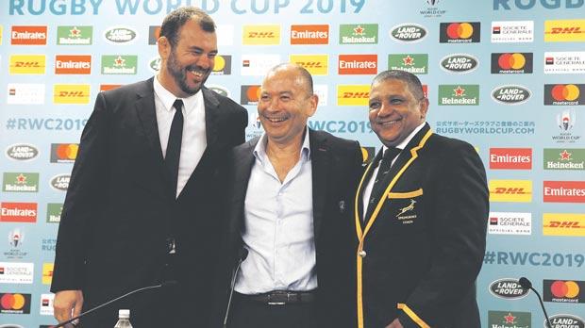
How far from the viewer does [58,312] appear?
3086 millimetres

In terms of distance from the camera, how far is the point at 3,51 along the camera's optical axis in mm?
5715

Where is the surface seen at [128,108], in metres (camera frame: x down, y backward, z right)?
(-0.25, -3.26, -0.74)

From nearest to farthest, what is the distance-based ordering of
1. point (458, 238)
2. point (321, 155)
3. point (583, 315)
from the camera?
point (458, 238)
point (321, 155)
point (583, 315)

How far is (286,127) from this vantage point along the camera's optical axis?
125 inches

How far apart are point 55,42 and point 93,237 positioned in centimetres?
295

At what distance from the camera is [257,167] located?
3.24m

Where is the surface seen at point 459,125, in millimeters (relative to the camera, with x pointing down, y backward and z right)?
(-272, -5102, 1184)

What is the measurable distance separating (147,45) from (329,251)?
3.11 metres

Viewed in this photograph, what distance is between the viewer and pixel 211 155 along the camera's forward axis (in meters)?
3.30

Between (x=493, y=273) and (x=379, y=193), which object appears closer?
(x=379, y=193)

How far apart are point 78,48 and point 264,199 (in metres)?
3.15

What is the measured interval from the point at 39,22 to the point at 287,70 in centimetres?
323

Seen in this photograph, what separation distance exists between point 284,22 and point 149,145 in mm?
2489

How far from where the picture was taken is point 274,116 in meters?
3.18

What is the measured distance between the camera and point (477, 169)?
9.33 ft

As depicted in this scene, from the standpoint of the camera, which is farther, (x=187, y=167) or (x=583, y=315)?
(x=583, y=315)

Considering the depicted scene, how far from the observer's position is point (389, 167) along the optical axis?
305 centimetres

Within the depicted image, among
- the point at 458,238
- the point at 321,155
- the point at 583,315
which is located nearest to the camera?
the point at 458,238

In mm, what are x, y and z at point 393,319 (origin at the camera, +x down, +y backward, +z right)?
(607, -2791, 395)

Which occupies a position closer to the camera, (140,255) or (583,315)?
(140,255)

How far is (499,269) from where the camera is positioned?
4.98 m

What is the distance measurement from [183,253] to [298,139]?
0.72 metres
